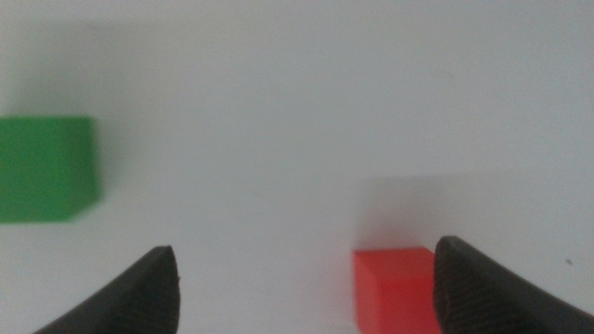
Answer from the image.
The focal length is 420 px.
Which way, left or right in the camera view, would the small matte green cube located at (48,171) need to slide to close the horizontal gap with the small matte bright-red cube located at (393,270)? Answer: right
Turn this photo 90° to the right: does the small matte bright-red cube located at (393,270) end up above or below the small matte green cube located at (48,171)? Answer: below
